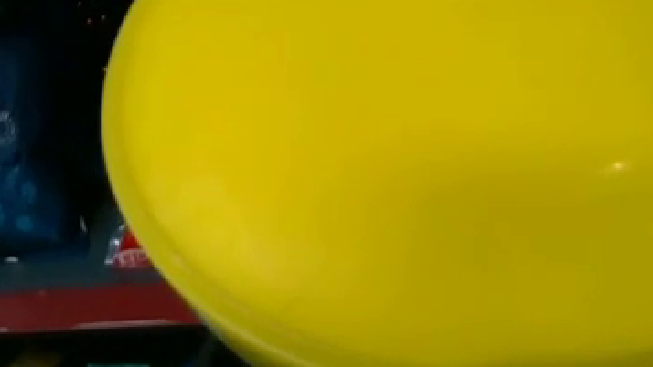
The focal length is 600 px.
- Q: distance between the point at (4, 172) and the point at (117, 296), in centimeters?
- Approximately 20.4 cm.
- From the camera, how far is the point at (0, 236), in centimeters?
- Approximately 62.2 cm.
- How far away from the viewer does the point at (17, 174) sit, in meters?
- Approximately 0.625 m.
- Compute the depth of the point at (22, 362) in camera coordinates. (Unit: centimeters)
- Approximately 108.9 cm.
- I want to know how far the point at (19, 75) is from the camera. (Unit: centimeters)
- Approximately 64.9 cm.
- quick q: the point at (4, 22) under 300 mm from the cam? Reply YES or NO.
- NO.
